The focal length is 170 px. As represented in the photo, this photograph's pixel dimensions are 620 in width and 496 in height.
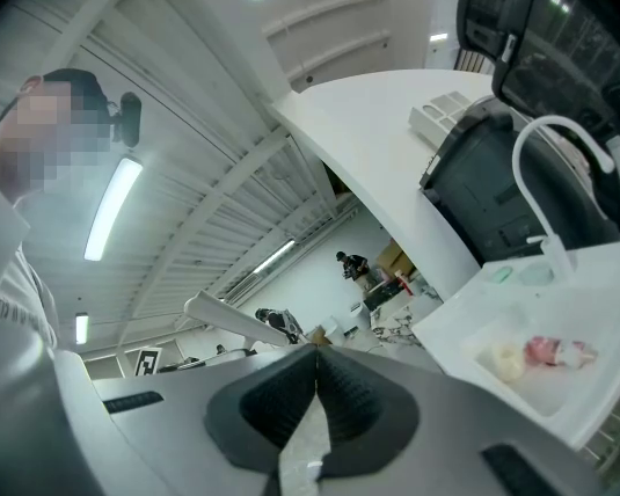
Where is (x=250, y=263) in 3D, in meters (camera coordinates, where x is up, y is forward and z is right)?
(-0.353, 3.936, -1.372)

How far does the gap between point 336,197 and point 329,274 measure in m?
1.945

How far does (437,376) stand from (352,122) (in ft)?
4.573

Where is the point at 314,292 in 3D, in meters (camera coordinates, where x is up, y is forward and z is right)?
(-1.176, 4.505, 0.120)

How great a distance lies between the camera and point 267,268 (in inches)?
189.63

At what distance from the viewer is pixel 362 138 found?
1.004 meters

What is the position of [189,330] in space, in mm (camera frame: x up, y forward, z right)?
(-2642, 4712, -3966)

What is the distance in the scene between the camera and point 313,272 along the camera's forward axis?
181.43 inches

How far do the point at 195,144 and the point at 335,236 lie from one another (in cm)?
376.2

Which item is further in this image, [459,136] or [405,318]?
[405,318]

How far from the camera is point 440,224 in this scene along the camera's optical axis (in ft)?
2.622

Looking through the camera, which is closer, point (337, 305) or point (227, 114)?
point (227, 114)

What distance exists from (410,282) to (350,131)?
1.076 m

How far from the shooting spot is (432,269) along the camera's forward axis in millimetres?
780

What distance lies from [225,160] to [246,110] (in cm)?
59.1

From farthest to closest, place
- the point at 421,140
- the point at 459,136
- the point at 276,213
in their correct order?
1. the point at 276,213
2. the point at 421,140
3. the point at 459,136

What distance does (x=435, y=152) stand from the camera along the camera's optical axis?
5.348 feet

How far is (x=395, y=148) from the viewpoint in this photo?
3.074 ft

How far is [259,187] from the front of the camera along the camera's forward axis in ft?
8.037

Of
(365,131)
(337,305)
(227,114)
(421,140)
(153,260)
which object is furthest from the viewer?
(337,305)

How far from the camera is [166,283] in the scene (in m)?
2.745

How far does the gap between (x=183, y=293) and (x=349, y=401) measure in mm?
4557
